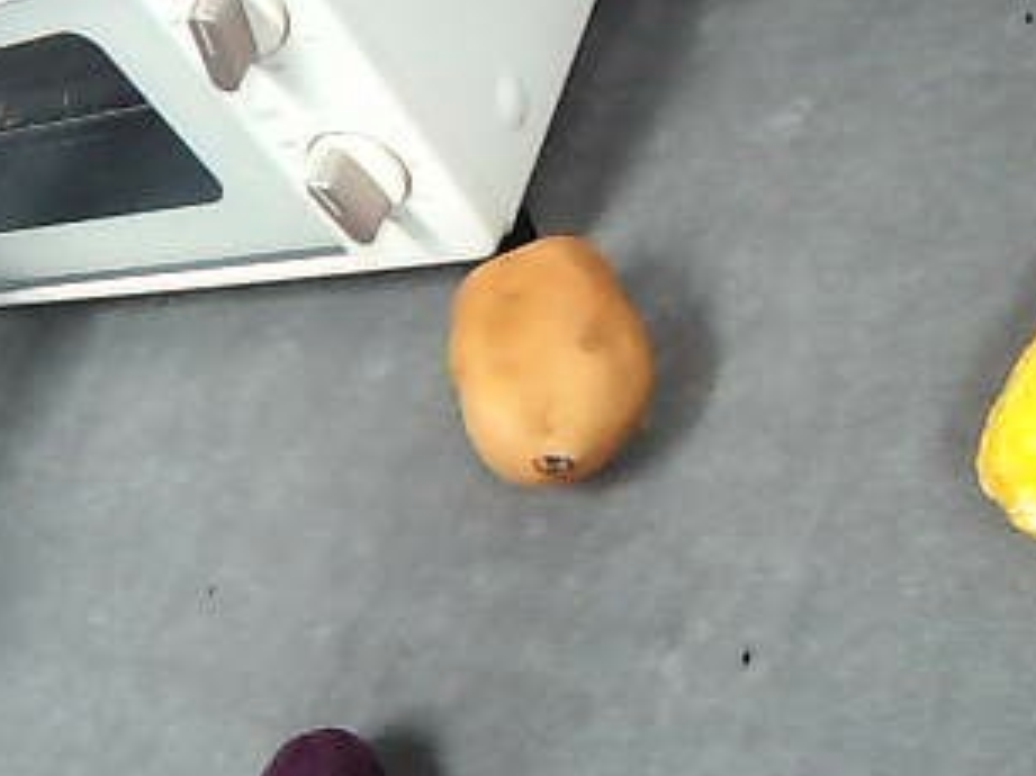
What width must the gripper clear to close on the potato near column 548, row 345? Tell me briefly.
Answer:
The physical width of the potato near column 548, row 345 comes out to 63 millimeters.
Give the depth of the potato near column 548, row 345 relative to the camera. Tell me briefly.
Answer:
Measured from the camera, the potato near column 548, row 345 is 465 millimeters away.
